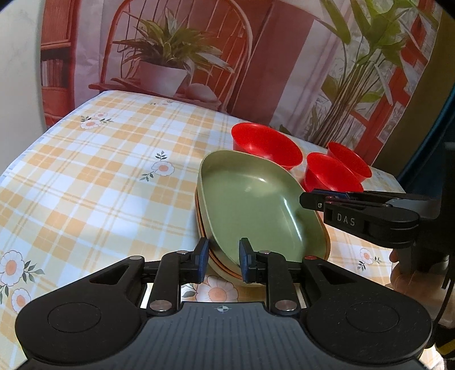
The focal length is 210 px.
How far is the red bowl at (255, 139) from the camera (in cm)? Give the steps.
Real span ≈ 12.1 cm
Edges: (231, 130), (303, 158)
Span in the image = √((303 - 231)² + (158 - 130)²) = 77 px
Distance from the camera = focal length · real span / span in the image = 210 · 12.1 / 77 = 33.0 cm
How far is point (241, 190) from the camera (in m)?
0.233
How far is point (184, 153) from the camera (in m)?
0.324
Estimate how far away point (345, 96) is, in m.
0.487
